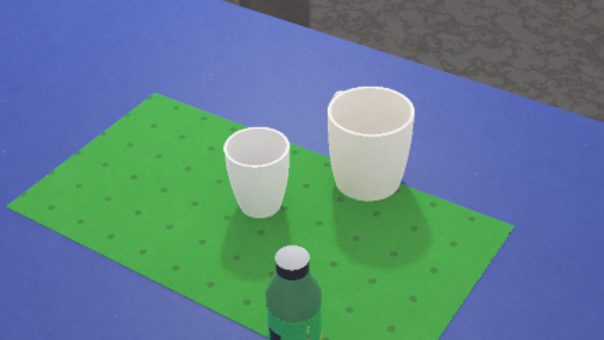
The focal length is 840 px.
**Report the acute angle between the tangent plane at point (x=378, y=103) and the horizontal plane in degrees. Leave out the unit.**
89

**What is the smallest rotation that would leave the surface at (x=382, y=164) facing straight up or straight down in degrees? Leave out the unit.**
86

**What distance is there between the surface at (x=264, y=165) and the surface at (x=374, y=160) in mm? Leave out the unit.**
126

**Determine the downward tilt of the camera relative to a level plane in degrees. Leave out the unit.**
39

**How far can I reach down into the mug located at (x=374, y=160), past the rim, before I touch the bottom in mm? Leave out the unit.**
94

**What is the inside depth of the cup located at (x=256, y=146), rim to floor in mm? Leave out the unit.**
83

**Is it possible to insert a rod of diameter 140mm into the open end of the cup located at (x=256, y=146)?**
no

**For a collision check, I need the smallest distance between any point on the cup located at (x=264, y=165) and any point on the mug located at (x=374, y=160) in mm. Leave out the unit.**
51

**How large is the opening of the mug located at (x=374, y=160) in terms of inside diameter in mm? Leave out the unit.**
90

